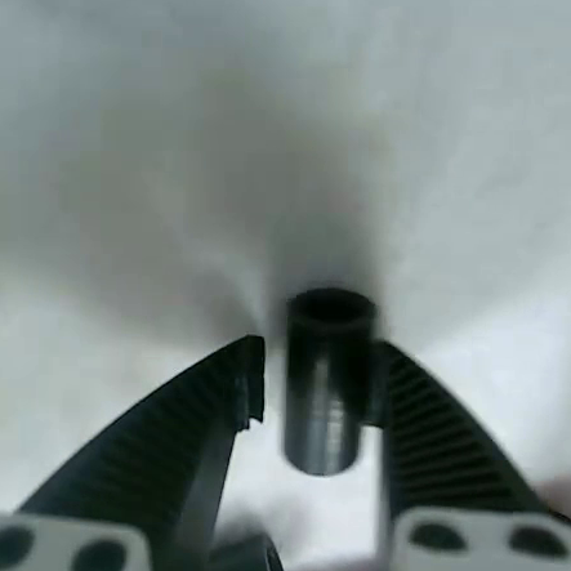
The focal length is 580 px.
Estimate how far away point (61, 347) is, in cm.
11.8
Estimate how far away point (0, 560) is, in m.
0.07
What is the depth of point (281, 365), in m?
0.12
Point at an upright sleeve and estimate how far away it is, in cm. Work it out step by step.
Location: (328, 392)
Edge pixels: (329, 476), (334, 288)
Apparent span = √((334 − 329)² + (476 − 288)²) = 188 px
Real span ≈ 3.9 cm
Depth = focal length × real span ÷ apparent span = 580 × 3.9 ÷ 188 = 12.0 cm
